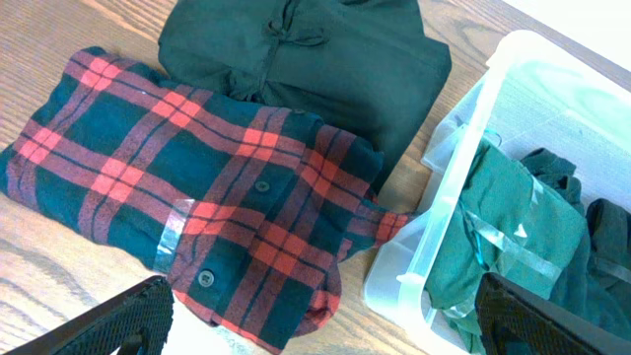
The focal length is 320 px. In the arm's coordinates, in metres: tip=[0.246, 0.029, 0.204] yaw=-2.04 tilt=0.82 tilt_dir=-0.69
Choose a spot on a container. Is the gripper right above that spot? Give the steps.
Container: at (542, 103)
Where the gripper would land: (270, 290)
Offset right in the image: about 0.256 m
Offset up in the image: about 0.176 m
Image right, in the arm's axes = (cos(yaw), sin(yaw)) = (cos(-2.04), sin(-2.04)) = (-0.452, -0.892)
Image up, in the arm's axes = (-sin(yaw), cos(yaw)) = (0.892, -0.452)
Move = offset right * image right + offset up * image up = 0.256 * (-0.452, -0.892) + 0.176 * (0.892, -0.452) = (0.041, -0.308) m
Target = tip + move = (0.246, 0.029) + (0.041, -0.308) = (0.287, -0.279) m
Distance to move = sqrt(0.041^2 + (-0.308)^2) = 0.311 m
Lined up (within 0.02 m)? 0.311 >= 0.02, so no
